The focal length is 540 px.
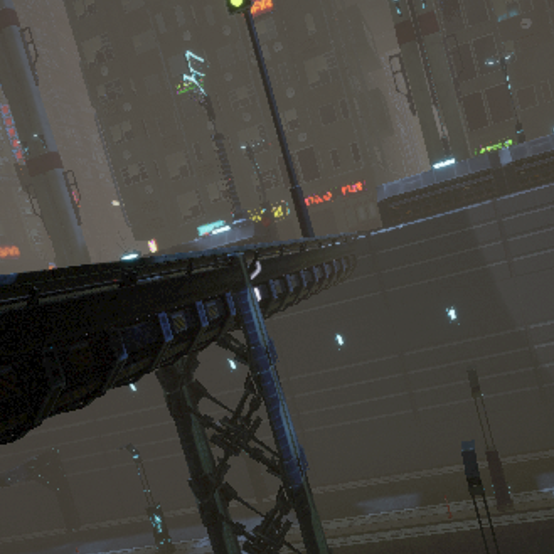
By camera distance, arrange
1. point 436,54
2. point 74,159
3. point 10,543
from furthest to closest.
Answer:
point 74,159 > point 10,543 > point 436,54

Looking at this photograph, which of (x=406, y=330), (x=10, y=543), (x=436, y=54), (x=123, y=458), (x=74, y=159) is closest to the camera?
(x=406, y=330)

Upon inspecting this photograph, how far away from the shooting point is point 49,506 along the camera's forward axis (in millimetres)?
34298

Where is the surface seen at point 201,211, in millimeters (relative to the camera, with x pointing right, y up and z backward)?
(-5259, 4811, -41217)

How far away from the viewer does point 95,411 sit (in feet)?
106

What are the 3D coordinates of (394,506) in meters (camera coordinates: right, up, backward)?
(5.29, -10.14, -23.10)

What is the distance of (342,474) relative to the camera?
27.3 metres

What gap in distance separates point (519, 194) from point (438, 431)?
469 inches

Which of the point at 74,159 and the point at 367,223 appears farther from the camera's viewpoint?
the point at 74,159

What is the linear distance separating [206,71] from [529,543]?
3382 centimetres

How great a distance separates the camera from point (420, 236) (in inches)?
961

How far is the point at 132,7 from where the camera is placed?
4136 cm

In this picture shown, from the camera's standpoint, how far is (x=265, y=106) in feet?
121

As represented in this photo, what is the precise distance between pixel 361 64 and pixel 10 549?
3973 cm

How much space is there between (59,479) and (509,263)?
2752 centimetres

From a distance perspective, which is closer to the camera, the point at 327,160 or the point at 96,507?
the point at 96,507

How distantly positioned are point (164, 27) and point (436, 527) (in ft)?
117

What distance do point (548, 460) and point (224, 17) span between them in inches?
1361

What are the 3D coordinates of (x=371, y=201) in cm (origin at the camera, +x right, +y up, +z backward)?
(668, 521, -3671)

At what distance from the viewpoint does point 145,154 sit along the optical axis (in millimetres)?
40463

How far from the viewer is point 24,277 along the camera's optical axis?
22.3ft

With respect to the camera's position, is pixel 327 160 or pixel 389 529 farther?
pixel 327 160

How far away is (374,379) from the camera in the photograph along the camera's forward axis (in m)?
26.0
